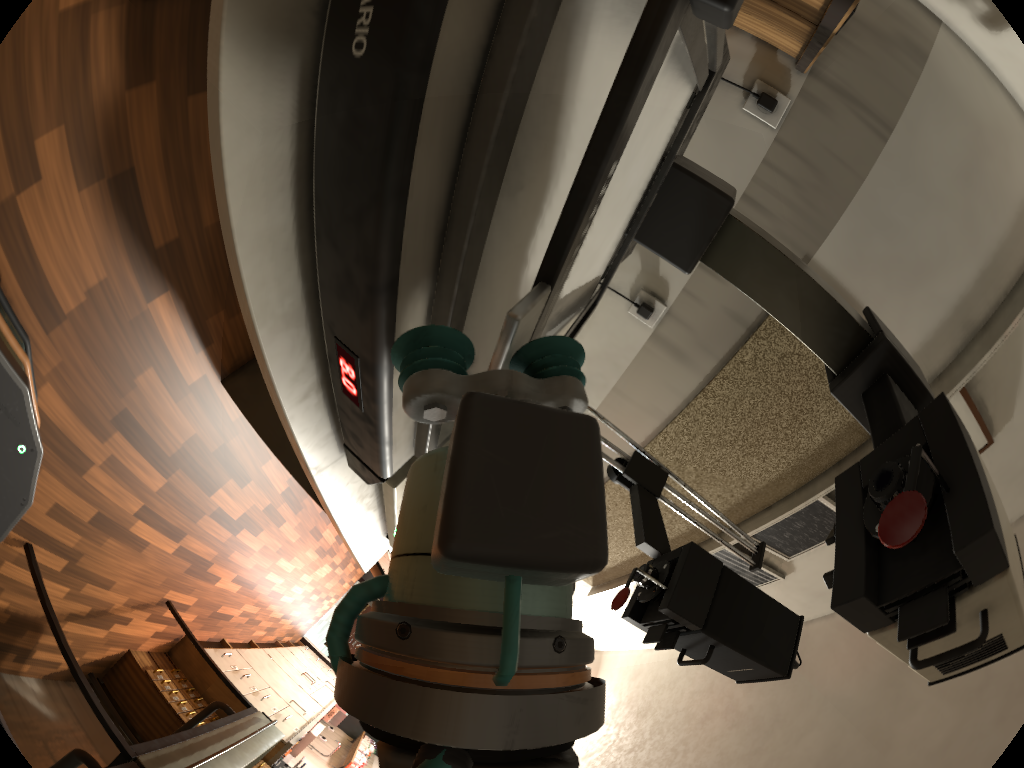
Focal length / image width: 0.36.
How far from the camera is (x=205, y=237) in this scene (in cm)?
63.1

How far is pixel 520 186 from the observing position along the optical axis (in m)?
0.160

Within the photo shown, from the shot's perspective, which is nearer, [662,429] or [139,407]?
[139,407]

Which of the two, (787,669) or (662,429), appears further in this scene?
(662,429)

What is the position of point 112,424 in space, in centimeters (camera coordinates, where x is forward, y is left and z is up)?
(58.1, 109.3, -11.1)

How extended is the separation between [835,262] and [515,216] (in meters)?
0.865

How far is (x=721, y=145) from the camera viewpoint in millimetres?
609

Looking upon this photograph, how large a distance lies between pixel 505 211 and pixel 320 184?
0.089 metres

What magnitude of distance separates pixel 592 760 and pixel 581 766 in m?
0.097

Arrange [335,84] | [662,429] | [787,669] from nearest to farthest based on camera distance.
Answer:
[335,84], [787,669], [662,429]

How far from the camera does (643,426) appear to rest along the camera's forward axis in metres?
1.195

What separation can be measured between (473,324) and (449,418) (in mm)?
102

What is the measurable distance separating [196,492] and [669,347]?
1.737 m

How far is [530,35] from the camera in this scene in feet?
0.291

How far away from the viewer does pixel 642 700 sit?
6.329 feet

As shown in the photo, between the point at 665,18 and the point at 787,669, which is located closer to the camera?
the point at 665,18

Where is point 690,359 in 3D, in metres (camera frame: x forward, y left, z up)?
(0.963, -0.504, 0.069)

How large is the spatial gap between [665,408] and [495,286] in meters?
1.027

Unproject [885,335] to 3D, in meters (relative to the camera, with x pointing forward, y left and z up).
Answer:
(0.334, -0.536, 0.070)

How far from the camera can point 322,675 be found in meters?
2.760

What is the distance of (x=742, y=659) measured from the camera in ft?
1.635

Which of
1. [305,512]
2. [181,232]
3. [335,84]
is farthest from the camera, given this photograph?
[305,512]

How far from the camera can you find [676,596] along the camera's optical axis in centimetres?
54.7
